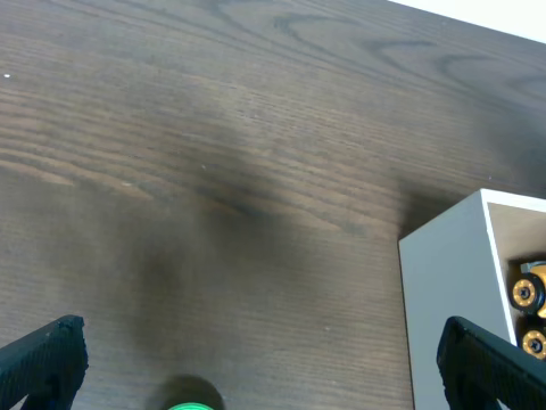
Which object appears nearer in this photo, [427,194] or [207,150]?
[207,150]

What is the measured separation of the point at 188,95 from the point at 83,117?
95 millimetres

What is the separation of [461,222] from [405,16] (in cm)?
35.5

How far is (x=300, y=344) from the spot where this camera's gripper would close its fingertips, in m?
0.194

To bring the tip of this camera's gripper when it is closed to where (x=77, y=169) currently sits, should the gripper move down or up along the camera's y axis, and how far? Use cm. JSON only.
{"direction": "up", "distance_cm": 6.3}

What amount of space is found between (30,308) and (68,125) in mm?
151

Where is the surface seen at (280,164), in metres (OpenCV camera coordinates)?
(0.006, -0.037, 0.340)

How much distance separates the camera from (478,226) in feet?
0.788

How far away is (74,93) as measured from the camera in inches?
12.53

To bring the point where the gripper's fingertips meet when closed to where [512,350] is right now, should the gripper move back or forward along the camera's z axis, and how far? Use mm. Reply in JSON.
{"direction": "back", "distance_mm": 18}

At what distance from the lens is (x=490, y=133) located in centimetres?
43.4

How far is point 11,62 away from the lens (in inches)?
12.45

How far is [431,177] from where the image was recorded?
1.249ft

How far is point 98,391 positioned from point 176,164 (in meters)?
0.177

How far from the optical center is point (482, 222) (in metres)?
0.237

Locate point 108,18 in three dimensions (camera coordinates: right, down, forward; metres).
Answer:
(-0.167, -0.188, 0.366)

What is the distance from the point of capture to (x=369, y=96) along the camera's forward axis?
40.9 cm

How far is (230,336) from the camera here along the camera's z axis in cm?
26.5

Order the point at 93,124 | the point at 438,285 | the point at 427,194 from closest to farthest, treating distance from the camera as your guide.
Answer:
the point at 438,285, the point at 93,124, the point at 427,194

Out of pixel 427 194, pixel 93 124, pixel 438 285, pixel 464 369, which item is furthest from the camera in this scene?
pixel 427 194

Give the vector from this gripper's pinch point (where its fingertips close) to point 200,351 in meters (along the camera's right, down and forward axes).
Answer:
(-0.046, 0.068, 0.160)

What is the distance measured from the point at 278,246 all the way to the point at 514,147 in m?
0.319

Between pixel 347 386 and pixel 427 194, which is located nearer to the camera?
pixel 347 386

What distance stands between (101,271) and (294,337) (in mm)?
149

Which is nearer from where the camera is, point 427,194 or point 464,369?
point 464,369

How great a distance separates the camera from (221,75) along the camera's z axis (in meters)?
0.369

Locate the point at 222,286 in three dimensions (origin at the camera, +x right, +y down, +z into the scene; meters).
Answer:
(-0.039, 0.062, 0.279)
